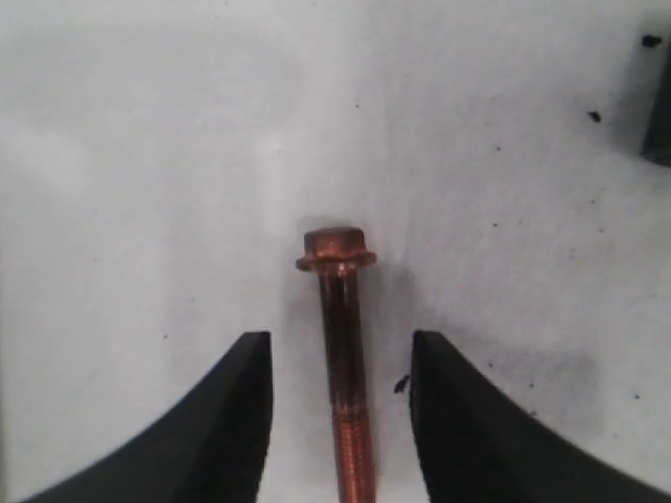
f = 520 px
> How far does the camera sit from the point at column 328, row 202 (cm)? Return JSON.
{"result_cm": 14}
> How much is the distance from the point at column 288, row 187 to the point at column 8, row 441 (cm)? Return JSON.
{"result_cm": 12}
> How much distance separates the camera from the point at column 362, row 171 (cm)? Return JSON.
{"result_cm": 14}
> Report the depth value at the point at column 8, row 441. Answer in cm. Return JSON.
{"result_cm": 16}
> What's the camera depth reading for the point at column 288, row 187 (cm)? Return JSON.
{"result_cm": 14}
